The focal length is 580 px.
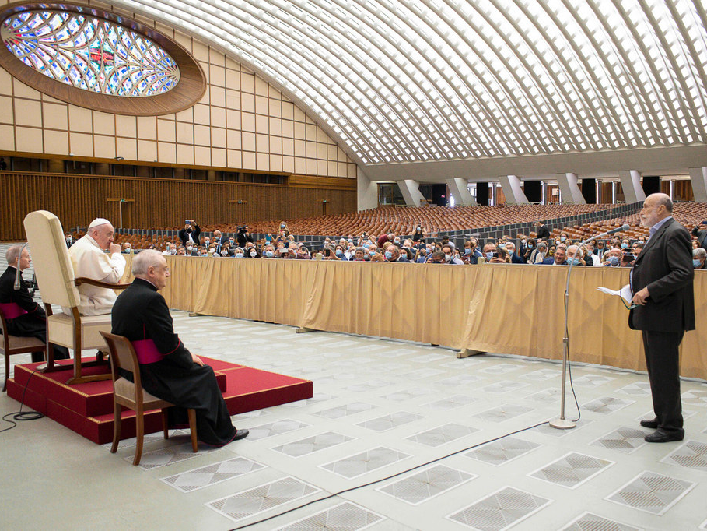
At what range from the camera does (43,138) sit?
27.3 m

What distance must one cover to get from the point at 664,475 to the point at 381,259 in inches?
275

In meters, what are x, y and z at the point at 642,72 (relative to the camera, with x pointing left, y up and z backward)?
(-12.23, 8.19, -24.34)

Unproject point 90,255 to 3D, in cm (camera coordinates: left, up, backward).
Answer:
(220, 8, -495)

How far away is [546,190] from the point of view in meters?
47.3

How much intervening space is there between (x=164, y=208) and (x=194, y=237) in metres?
13.9

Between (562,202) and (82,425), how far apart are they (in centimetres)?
3367

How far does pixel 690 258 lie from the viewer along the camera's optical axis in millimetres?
4012

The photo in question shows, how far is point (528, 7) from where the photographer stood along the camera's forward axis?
880 inches

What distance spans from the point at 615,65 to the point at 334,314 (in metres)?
21.1

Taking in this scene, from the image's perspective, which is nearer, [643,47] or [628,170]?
[643,47]

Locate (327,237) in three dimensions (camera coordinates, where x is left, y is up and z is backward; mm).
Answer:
(927, 1002, -21192)

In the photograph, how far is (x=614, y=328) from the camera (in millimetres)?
6392

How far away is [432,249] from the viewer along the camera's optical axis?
12.3m

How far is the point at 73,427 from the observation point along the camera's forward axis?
4.71 m

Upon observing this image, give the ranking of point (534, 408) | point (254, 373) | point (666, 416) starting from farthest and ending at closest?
point (254, 373) → point (534, 408) → point (666, 416)

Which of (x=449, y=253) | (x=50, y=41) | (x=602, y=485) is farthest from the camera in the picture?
(x=50, y=41)

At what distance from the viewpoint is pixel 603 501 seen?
3.20 m

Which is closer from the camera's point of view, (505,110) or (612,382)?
(612,382)

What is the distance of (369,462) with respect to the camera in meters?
3.87

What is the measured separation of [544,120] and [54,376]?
28.4 meters

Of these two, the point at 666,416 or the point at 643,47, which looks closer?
the point at 666,416

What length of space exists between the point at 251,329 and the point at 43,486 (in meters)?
6.31
